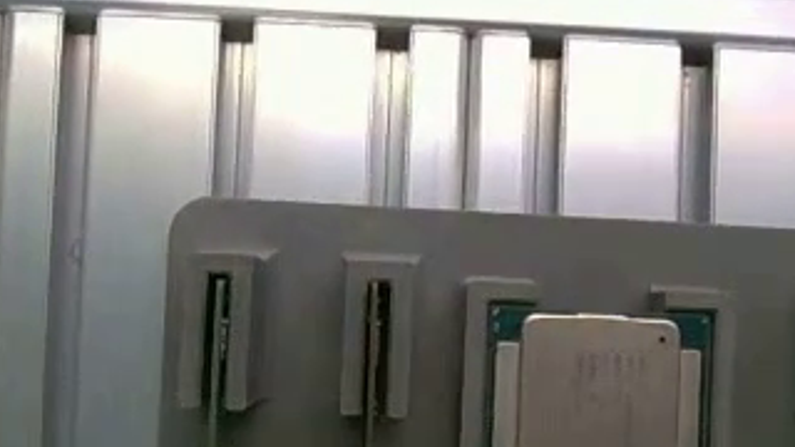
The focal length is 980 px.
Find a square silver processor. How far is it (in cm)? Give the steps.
Position in the image: (599, 373)
Edges: (520, 404), (676, 410)
Span in pixels = sqrt((676 - 520)**2 + (410 - 404)**2) = 156 px
Actual span ~ 3.7 cm
Depth = focal length * actual span / span in pixels = 980 * 3.7 / 156 = 23.2 cm
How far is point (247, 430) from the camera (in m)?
0.24
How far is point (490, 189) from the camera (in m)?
0.25
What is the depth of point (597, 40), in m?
0.26
